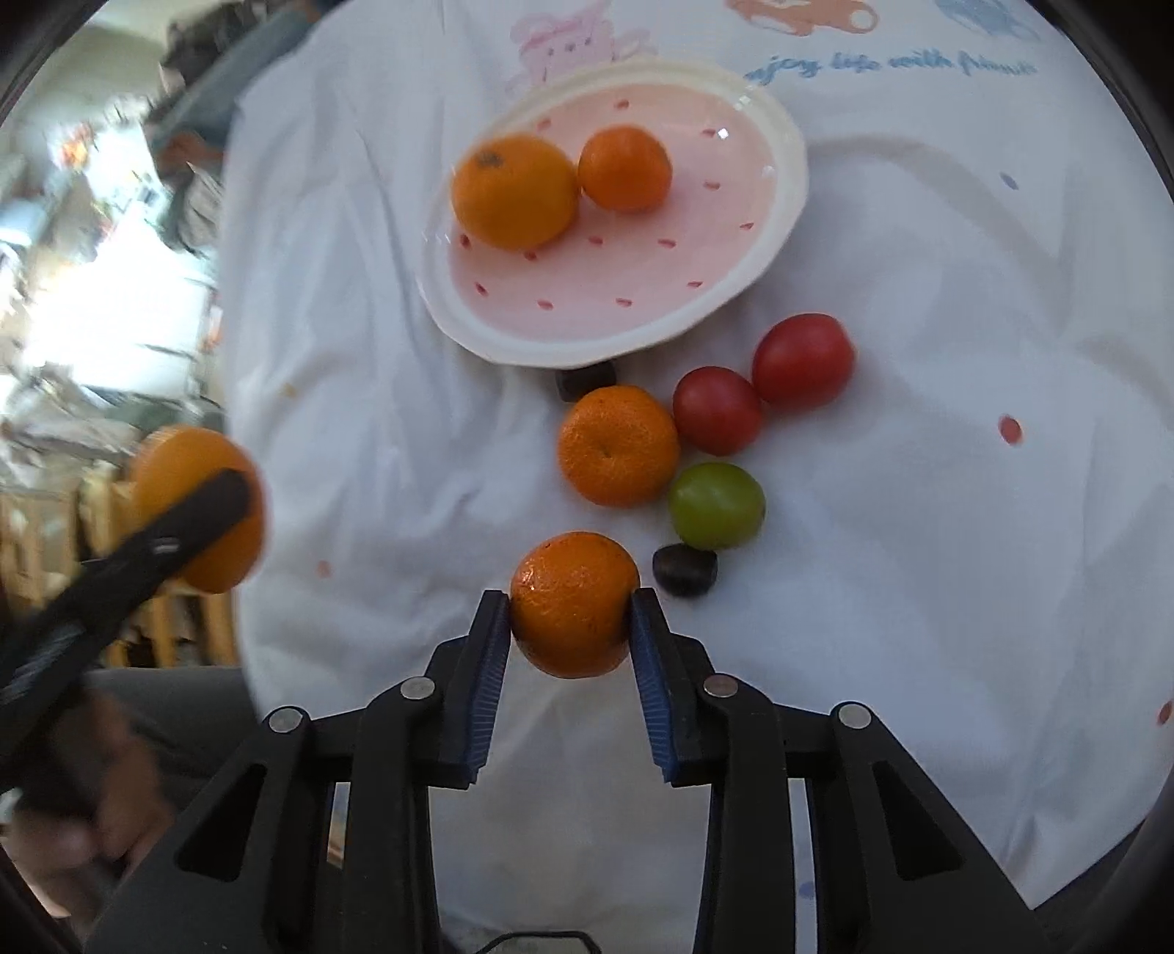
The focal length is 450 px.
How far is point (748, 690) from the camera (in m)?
0.07
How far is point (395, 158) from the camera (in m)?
0.25
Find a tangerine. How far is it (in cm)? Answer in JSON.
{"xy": [515, 190], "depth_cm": 16.2}
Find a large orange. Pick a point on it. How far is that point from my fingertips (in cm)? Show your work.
Where the fingertips would meet: at (573, 612), depth ≈ 12.9 cm
Large orange: at (572, 584), depth ≈ 11.5 cm
Ahead = object depth - fingertip depth = 11.5 - 12.9 = -1.4 cm
Right of the fingertips ≈ 0.0 cm
Down from the fingertips ≈ -1.2 cm
Total distance = √(ahead² + right² + down²) = √((-1.4)² + 0.0² + (-1.2)²) = 1.8 cm
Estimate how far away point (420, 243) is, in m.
0.23
